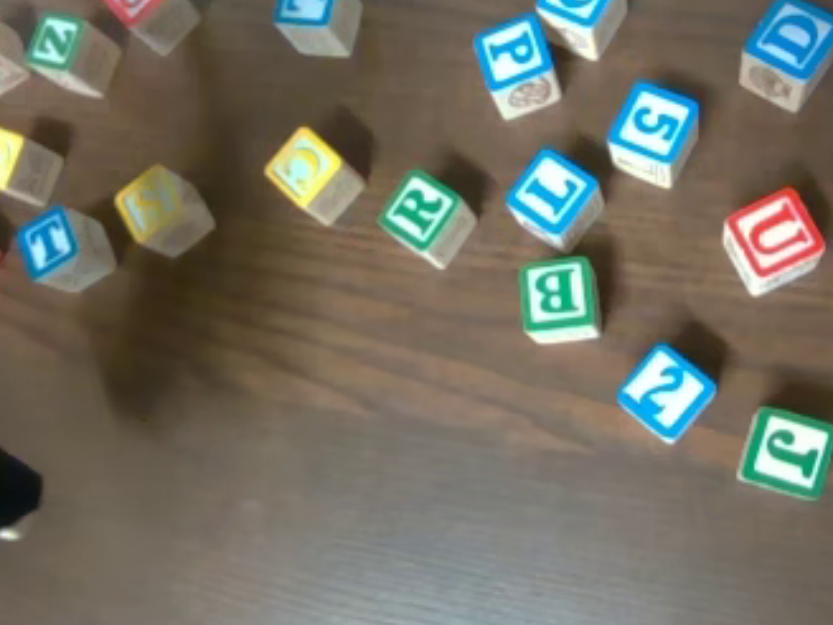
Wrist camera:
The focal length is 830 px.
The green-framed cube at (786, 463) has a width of 3.1 cm.
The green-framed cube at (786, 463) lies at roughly 31.9 cm from the camera.
